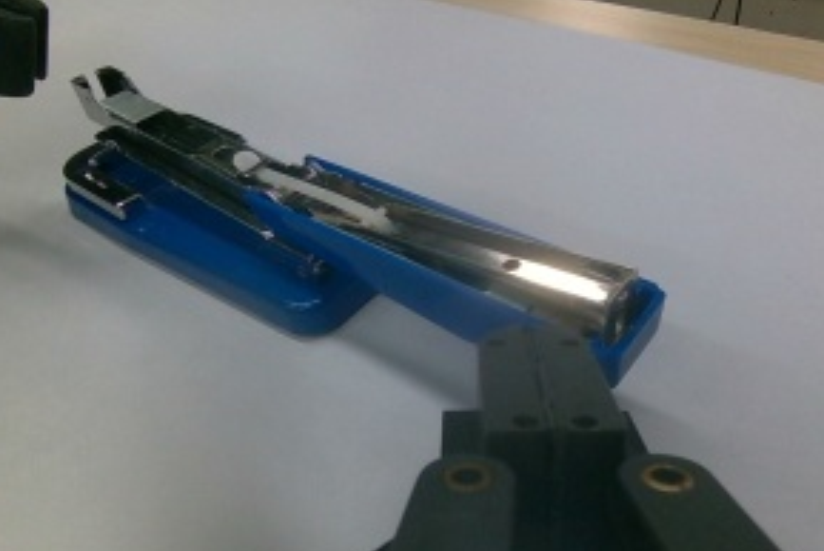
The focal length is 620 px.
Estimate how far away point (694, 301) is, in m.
0.177
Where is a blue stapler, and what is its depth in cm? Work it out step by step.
Pixel: (297, 238)
Endpoints: (316, 333), (374, 181)
Size in pixels = √((374 - 316)² + (333 - 181)²) = 163 px
Actual size ≈ 4.5 cm
Distance from the camera = focal length × actual size / size in pixels = 620 × 4.5 / 163 = 17.1 cm
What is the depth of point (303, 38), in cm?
32.6
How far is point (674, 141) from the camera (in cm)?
23.7
